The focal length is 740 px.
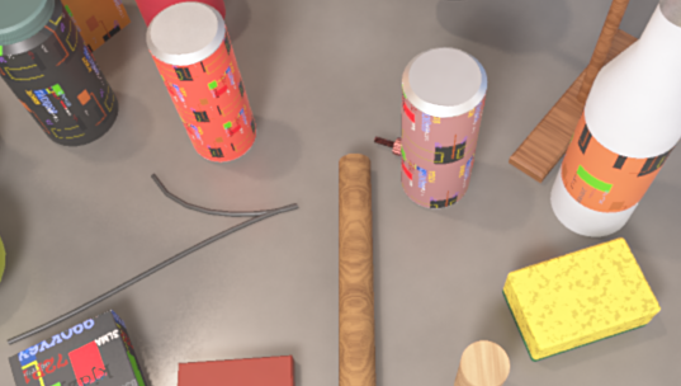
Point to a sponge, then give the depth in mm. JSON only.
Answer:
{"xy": [578, 299], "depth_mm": 492}

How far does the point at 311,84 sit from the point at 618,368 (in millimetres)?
327

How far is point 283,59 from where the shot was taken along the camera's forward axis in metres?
0.65

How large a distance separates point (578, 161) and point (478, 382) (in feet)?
0.53

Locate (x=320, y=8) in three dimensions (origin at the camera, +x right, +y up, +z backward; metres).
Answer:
(-0.018, 0.166, -0.670)

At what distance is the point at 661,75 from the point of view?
400mm

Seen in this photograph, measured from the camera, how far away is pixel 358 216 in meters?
0.54

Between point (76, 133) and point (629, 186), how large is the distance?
417 millimetres

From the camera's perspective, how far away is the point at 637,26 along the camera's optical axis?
25.10 inches

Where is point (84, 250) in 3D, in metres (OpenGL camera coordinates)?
(-0.197, -0.044, -0.572)

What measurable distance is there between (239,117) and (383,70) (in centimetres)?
14.3

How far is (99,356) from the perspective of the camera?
1.650ft

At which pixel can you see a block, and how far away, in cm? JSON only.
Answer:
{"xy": [236, 381], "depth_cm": 50.0}

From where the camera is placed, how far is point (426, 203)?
22.02 inches

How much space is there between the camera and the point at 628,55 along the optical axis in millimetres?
416

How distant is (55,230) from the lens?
58.2 cm

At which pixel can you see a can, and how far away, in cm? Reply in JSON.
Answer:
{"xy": [440, 125], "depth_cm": 46.2}
